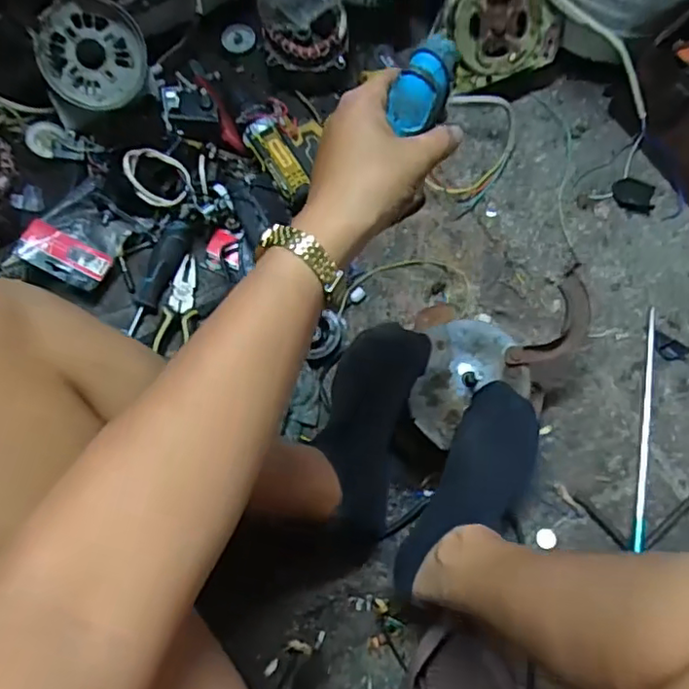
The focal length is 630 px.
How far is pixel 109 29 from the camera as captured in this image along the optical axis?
730mm

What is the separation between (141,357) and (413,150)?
0.196 m

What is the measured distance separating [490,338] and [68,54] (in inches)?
22.83

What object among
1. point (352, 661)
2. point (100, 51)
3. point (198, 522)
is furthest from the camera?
point (100, 51)

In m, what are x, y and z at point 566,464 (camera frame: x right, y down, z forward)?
(0.255, 0.138, 0.719)

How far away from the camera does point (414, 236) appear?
31.19 inches

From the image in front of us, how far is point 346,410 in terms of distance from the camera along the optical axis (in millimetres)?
606

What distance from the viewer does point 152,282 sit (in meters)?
0.753

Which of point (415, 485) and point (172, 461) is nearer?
point (172, 461)

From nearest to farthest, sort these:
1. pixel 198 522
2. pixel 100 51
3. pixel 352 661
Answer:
pixel 198 522 → pixel 352 661 → pixel 100 51

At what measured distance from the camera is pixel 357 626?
669 millimetres

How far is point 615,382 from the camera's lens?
0.744 metres

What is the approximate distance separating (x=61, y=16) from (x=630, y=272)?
29.01 inches

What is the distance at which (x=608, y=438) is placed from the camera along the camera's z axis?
0.729 m

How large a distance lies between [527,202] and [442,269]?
0.145 m

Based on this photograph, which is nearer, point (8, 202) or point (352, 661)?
point (352, 661)

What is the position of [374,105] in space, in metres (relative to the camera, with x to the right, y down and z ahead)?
(0.017, -0.139, 0.364)

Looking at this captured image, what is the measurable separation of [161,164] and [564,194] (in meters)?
0.511

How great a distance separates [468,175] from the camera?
0.810 metres

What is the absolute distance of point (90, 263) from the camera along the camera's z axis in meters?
0.730

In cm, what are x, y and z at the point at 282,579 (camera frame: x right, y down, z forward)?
(-6.8, 25.8, 68.6)

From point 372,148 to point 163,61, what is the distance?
587 mm

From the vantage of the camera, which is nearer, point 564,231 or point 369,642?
point 369,642
